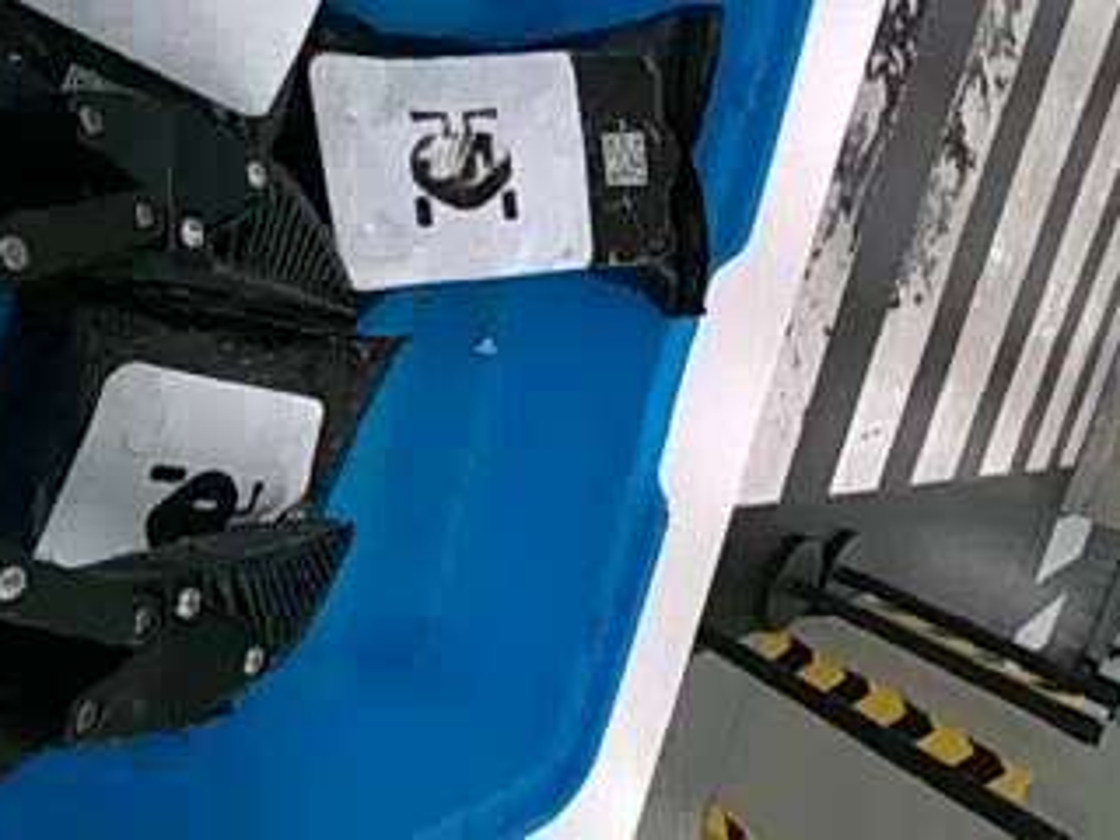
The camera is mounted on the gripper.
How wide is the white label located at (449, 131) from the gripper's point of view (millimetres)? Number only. 65
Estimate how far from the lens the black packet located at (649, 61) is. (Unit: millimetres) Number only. 212
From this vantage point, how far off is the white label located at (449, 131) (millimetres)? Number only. 188
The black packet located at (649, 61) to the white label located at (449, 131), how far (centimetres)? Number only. 6.4
